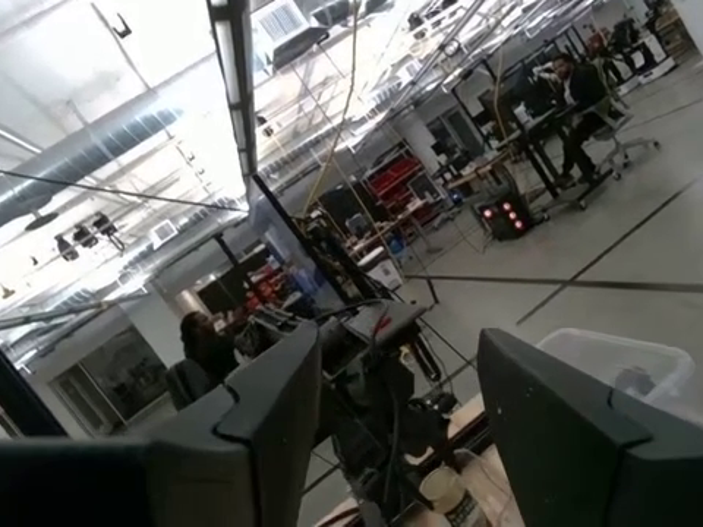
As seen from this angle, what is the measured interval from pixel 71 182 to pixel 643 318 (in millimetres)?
3948

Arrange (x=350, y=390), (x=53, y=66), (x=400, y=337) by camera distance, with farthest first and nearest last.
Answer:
(x=53, y=66)
(x=400, y=337)
(x=350, y=390)

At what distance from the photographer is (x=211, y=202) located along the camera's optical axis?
16.031ft

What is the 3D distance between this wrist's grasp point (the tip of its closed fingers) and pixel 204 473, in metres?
0.068

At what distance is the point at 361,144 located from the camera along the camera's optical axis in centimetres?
516.4

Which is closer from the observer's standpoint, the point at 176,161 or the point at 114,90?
the point at 114,90

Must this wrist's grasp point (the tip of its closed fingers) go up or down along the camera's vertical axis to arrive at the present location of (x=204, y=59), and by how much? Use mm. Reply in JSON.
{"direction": "up", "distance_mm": 1579}

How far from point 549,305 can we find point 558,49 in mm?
3226

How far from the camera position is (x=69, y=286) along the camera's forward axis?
4684mm

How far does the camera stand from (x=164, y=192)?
477.5cm

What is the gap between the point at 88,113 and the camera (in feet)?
11.893

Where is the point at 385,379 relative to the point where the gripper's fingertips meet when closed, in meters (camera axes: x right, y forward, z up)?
(0.030, 0.472, -0.123)

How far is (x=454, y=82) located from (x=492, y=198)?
4.312 ft

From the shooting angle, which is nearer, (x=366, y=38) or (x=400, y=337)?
(x=400, y=337)

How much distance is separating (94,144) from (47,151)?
12.66 inches

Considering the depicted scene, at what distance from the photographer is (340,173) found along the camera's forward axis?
5.143m

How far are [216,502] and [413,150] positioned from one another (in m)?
5.335

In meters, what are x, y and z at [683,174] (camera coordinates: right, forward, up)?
(2.693, 3.800, 0.720)

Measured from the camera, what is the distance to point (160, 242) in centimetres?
497.6

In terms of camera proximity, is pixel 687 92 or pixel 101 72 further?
pixel 687 92

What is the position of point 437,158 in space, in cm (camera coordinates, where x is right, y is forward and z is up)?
(93.3, 517.7, 114.0)

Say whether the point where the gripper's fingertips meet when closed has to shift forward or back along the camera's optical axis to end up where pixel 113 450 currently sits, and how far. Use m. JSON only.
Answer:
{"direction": "back", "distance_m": 0.073}

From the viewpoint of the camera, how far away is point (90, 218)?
459.8cm

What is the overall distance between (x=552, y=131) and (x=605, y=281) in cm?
205.5

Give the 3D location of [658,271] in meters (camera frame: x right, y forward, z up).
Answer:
(1.838, 2.807, -0.048)

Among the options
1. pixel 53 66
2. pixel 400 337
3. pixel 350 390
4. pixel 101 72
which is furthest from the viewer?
pixel 101 72

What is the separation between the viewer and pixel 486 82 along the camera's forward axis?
198.23 inches
